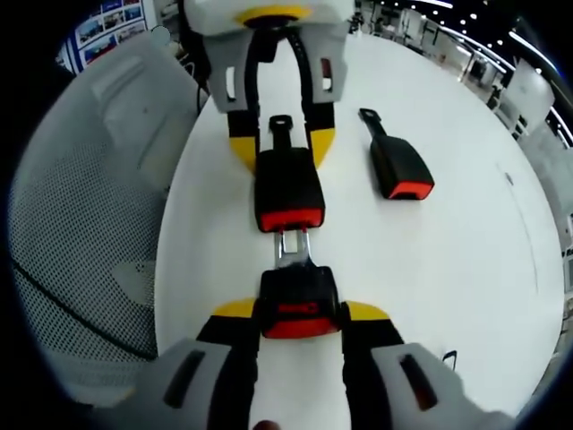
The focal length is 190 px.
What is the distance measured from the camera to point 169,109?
20.2 centimetres

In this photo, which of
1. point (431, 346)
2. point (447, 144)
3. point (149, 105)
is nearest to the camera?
point (431, 346)

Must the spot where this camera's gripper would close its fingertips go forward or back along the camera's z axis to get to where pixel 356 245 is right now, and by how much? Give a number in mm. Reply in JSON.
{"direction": "forward", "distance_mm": 20}

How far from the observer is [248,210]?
6.28 inches

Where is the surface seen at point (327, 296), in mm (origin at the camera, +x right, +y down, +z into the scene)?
(21, 48, 109)

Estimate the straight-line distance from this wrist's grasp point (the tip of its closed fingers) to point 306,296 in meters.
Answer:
0.02

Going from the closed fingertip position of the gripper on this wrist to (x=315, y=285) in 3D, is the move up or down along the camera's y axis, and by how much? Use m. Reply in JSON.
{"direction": "up", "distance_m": 0.020}

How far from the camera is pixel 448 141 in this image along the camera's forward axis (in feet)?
0.71

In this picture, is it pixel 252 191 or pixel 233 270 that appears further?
pixel 252 191

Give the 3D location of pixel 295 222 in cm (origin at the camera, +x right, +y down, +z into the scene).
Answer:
(0.2, 0.2, 13.6)

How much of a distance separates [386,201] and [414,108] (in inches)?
9.68

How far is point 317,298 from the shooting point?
108 millimetres

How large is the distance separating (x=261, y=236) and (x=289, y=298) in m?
0.06

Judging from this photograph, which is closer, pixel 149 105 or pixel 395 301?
pixel 395 301

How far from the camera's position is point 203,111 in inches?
9.28

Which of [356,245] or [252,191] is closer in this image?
[356,245]

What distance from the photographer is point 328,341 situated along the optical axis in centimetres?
11.4

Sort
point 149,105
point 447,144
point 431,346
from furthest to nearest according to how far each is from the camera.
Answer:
point 447,144 → point 149,105 → point 431,346

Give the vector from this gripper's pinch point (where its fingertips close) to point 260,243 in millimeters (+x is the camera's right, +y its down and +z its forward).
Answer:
(-29, -43, 22)

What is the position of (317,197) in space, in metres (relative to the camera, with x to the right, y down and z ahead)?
(0.017, -0.015, 0.132)

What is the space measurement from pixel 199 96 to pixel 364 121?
26.5 centimetres

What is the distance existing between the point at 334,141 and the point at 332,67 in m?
0.10

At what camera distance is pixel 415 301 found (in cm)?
12.3

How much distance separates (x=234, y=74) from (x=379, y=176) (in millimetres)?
153

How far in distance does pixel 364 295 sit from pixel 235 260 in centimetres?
10.4

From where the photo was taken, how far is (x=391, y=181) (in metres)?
0.15

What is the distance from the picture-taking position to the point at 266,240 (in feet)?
0.49
